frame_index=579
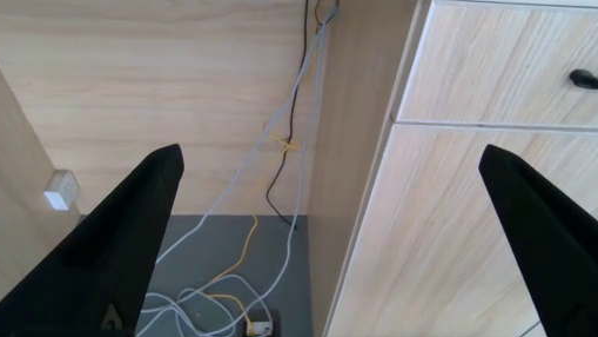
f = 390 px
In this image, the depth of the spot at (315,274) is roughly 0.994 metres.
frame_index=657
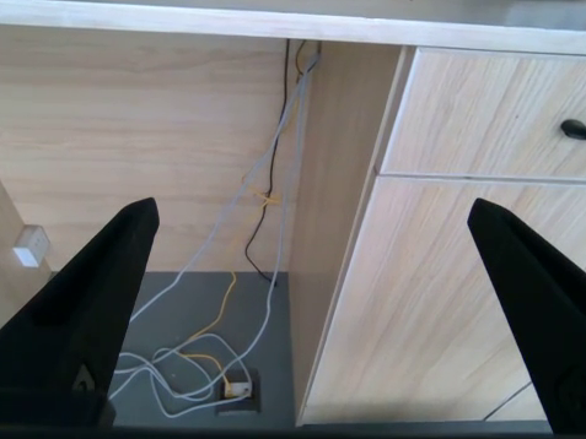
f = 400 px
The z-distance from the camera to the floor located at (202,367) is 1.064 metres.
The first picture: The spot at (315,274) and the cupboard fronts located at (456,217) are 0.552 metres apart.
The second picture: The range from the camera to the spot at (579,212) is 0.446 metres.
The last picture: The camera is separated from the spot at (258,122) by 0.906 metres.
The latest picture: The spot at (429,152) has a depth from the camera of 0.379 metres.
